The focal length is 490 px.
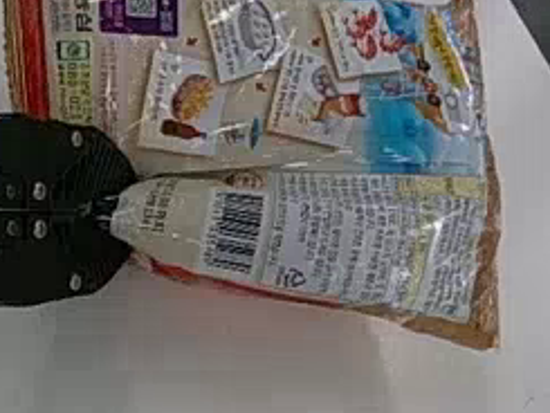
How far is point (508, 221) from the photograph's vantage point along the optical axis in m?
0.331

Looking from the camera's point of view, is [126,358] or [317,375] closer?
[126,358]

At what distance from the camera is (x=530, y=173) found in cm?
37.5

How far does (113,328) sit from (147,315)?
0.014 metres

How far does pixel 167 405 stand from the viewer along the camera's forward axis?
0.603ft

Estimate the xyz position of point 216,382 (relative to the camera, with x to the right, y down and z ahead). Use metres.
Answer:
(-0.023, 0.071, 0.196)

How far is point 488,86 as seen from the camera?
42.6 centimetres

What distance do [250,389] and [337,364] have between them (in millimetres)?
44

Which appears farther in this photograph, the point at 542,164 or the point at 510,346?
the point at 542,164

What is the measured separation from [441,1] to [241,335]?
0.427 m

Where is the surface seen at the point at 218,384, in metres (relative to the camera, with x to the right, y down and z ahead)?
(-0.022, 0.071, 0.195)

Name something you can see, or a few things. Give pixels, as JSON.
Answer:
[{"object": "snack bag", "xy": [310, 108]}]

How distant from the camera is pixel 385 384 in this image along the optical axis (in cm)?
22.5

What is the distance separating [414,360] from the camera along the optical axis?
0.783 feet

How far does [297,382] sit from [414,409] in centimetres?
6.0

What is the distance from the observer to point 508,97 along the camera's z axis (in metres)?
0.431

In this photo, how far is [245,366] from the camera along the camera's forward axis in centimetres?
20.4

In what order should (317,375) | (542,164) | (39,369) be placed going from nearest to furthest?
(39,369), (317,375), (542,164)
